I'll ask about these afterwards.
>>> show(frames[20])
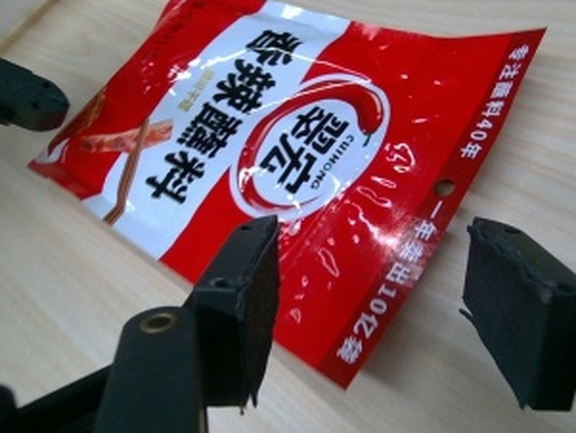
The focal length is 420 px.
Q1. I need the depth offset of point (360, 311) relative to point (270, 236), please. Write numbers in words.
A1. six centimetres

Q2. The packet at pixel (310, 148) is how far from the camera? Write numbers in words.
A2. nineteen centimetres

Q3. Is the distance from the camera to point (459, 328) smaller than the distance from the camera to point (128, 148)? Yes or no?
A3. yes

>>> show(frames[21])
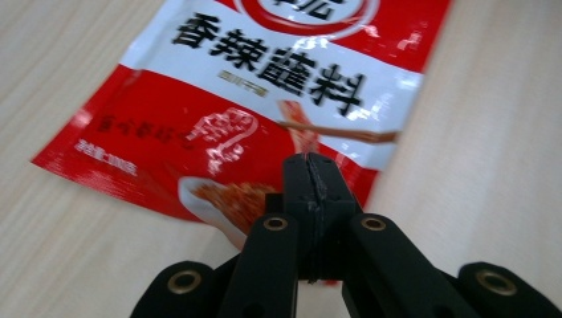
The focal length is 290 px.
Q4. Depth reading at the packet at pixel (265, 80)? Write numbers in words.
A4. fifteen centimetres

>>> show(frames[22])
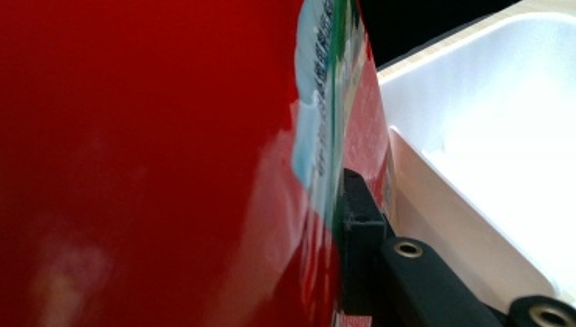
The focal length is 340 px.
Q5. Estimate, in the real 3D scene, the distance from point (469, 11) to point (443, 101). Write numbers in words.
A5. one hundred twenty-five centimetres

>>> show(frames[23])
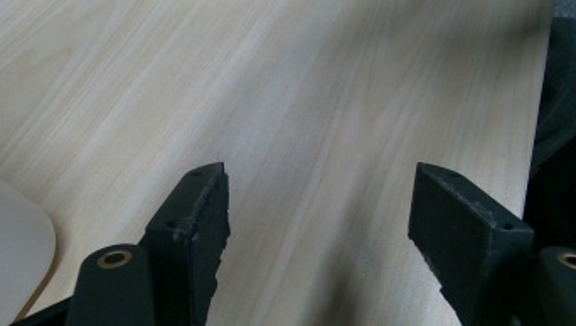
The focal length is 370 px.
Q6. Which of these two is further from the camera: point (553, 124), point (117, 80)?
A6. point (553, 124)

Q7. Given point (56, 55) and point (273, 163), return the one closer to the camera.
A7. point (273, 163)

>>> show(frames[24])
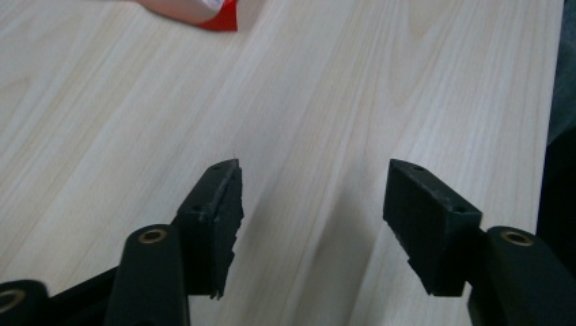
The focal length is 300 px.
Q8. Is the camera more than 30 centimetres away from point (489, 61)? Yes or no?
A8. no

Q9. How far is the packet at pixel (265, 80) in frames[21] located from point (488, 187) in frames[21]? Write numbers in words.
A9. twelve centimetres

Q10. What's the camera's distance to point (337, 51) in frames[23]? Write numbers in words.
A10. nineteen centimetres

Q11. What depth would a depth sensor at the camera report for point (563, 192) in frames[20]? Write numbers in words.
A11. fifteen centimetres

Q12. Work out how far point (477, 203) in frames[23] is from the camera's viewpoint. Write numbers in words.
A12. eight centimetres

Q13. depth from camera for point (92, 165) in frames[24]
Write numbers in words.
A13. thirteen centimetres

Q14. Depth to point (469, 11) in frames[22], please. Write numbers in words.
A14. one hundred twenty-three centimetres

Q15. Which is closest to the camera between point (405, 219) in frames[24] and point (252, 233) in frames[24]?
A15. point (405, 219) in frames[24]

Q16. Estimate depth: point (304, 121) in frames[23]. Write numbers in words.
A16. seventeen centimetres

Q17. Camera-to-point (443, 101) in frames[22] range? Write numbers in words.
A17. twenty-four centimetres

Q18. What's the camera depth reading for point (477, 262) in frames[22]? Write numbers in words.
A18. nineteen centimetres

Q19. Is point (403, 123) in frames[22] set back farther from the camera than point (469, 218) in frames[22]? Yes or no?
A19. yes

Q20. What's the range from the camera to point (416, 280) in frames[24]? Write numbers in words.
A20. twelve centimetres

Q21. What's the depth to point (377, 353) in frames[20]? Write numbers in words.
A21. fifteen centimetres

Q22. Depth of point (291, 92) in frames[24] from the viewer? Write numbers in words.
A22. fourteen centimetres

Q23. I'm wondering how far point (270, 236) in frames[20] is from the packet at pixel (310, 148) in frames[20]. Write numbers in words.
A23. ten centimetres

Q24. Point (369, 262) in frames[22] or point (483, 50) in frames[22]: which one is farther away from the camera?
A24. point (483, 50) in frames[22]

